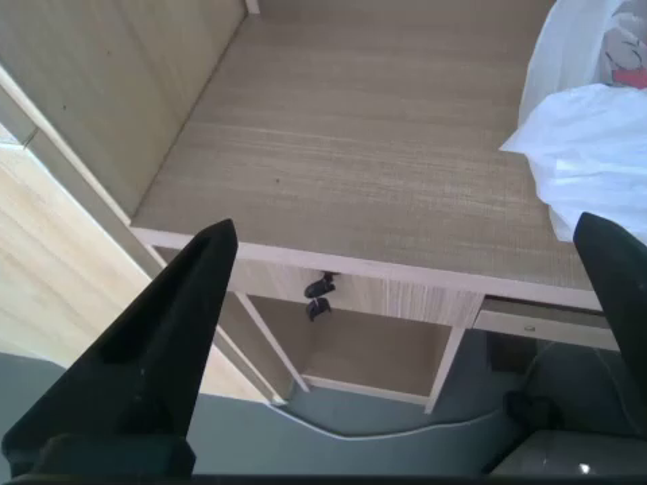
Prompt: Need depth of pixel (103,86) from the camera. (Unit: m) Format: JSON
Response: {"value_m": 0.337}

Prompt: Need depth of the bag at (644,128) from the camera. (Unit: m) Format: JSON
Response: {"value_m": 0.241}

Prompt: Need depth of pixel (163,346) from the camera. (Unit: m) Format: JSON
Response: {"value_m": 0.088}

